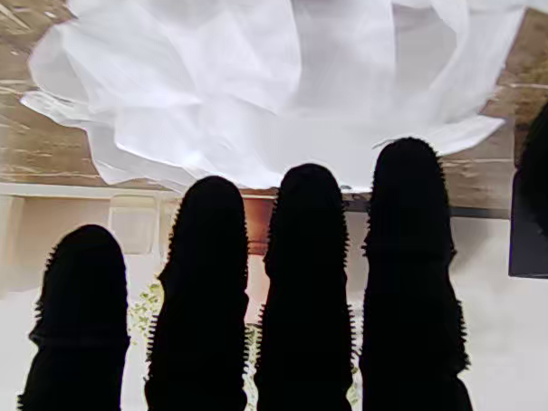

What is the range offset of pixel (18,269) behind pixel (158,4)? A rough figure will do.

582 millimeters

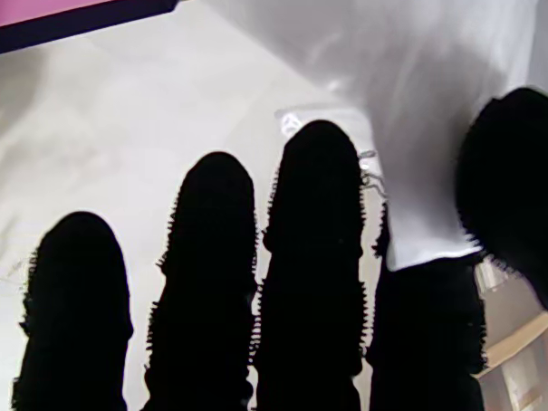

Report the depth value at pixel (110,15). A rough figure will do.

350 millimeters

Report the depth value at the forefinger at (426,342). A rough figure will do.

92 millimeters

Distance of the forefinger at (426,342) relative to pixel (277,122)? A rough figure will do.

605 millimeters

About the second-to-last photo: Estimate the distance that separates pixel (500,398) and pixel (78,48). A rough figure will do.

598 millimeters

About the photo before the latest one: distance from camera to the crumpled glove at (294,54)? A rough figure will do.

142 millimeters

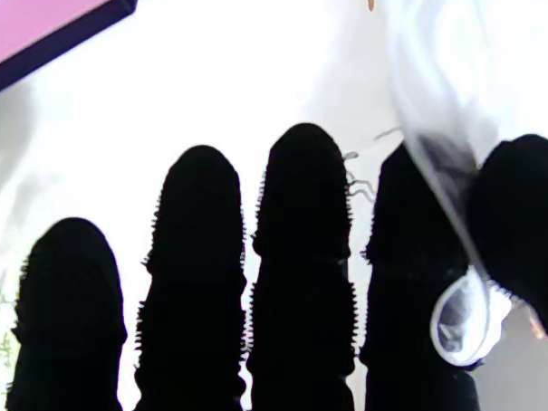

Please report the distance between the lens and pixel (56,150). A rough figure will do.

584 millimeters

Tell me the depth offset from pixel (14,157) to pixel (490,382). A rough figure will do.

192 millimeters

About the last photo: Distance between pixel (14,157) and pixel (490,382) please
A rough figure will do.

744 millimeters

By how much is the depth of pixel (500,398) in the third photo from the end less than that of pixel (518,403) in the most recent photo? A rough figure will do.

205 millimeters

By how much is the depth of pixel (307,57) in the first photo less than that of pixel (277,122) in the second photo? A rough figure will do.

519 millimeters

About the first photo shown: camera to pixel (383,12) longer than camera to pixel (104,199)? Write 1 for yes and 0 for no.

0

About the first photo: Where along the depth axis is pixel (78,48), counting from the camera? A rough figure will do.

183 millimeters

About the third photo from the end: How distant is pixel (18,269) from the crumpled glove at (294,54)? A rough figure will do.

690 millimeters

